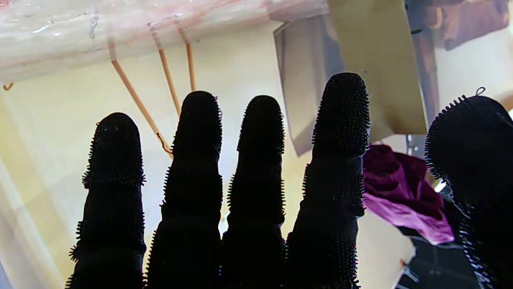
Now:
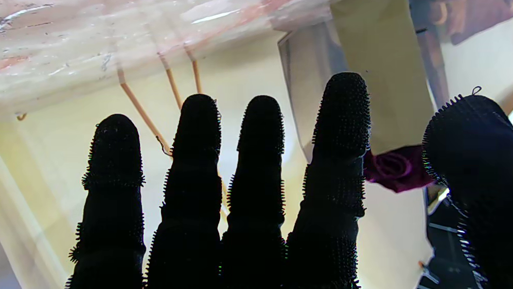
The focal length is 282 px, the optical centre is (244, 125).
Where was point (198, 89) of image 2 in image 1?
[191, 76]
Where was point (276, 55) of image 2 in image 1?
[270, 44]
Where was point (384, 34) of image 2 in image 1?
[377, 25]
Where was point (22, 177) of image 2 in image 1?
[5, 148]
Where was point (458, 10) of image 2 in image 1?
[452, 16]
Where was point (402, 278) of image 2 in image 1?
[382, 276]
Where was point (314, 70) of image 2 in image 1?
[309, 63]
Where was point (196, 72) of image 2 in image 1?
[189, 58]
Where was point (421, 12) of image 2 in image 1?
[417, 15]
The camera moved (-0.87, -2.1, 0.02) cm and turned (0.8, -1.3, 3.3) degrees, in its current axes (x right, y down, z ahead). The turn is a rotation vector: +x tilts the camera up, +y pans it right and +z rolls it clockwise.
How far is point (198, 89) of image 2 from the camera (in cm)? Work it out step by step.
Match in image 1: (191, 76)
Lens distortion: small
Without the rotation = (191, 76) rotated by (-0.8, 1.3, -3.3) degrees = (195, 83)
Parallax in y = 83 − 89 = -6 px, too small to triangulate
Estimated depth ≈ 65.1 cm
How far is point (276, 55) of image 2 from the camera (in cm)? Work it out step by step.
Match in image 1: (270, 44)
Lens distortion: small
Without the rotation = (270, 44) rotated by (-0.8, 1.3, -3.3) degrees = (272, 47)
Parallax in y = 47 − 55 = -8 px, too small to triangulate
Estimated depth ≈ 75.0 cm
